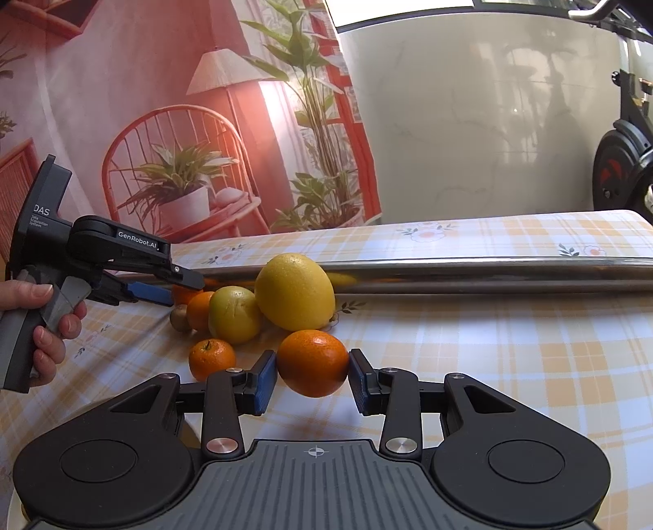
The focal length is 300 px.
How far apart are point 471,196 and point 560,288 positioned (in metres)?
1.123

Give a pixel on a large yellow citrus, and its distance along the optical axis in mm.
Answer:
[295,291], 205 mm

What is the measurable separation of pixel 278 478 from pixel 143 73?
0.867m

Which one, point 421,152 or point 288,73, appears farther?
point 421,152

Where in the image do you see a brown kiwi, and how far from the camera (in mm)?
(180, 317), 266 mm

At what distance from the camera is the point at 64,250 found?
16.9 centimetres

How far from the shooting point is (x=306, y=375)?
0.124 meters

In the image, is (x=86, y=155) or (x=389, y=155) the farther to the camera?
(x=389, y=155)

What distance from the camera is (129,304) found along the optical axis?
37.6 centimetres

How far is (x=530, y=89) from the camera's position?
0.763 metres

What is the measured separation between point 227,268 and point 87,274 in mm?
141

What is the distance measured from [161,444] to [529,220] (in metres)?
0.381

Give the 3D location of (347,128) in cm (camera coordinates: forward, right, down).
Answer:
(96.4, 12.6, -55.2)

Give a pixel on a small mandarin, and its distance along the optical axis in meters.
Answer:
[211,358], 0.197 meters

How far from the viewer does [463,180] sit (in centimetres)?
108.8

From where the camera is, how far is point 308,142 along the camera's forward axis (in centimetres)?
89.8

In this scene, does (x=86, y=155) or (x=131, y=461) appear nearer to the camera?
(x=131, y=461)

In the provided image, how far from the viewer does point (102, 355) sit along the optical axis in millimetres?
281

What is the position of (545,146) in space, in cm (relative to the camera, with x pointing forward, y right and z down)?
(85.7, 93.8, -56.1)

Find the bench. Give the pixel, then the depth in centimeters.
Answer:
[510, 367], 14.5 centimeters

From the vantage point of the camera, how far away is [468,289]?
20.0 centimetres
